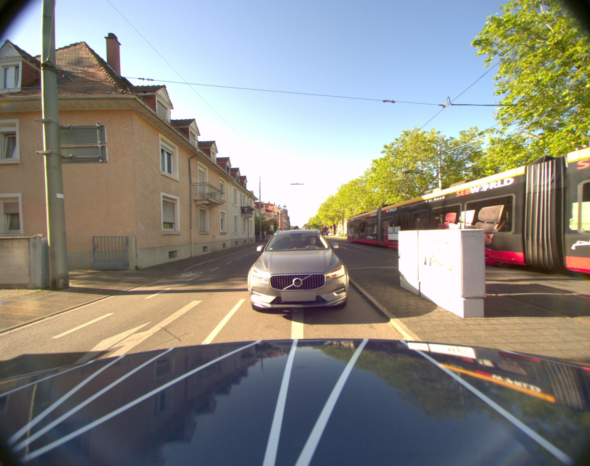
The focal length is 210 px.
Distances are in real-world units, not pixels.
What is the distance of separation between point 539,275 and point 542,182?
10.1 feet

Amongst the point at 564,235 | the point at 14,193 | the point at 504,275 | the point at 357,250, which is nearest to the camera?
the point at 564,235

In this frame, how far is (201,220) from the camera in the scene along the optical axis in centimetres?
1606

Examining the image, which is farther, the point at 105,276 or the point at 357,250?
the point at 357,250

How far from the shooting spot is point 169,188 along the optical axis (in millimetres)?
11786

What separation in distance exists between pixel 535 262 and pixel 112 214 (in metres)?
15.4

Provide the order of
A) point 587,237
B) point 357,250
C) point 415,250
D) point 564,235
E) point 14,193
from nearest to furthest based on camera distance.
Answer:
point 415,250, point 587,237, point 564,235, point 14,193, point 357,250

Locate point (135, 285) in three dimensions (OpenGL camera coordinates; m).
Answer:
(-5.60, -1.76, -7.21)

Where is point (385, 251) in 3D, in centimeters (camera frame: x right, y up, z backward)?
(659, -119, -1519)

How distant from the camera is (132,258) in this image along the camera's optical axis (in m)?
9.08

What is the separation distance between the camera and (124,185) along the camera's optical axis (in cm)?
919

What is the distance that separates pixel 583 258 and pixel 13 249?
14869 millimetres

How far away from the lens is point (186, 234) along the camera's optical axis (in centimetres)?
1345

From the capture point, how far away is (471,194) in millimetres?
7981

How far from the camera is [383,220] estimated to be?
16.3m

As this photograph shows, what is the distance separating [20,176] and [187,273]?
8.42 meters

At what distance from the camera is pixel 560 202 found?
210 inches

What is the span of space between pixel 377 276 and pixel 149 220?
10.7 metres

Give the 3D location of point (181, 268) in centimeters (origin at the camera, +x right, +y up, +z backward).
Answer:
(-569, -165, -1028)

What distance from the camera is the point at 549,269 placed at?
5.66 m

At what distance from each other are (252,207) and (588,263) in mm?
27106

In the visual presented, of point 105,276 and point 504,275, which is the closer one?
point 504,275

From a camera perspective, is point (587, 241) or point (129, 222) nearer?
point (587, 241)
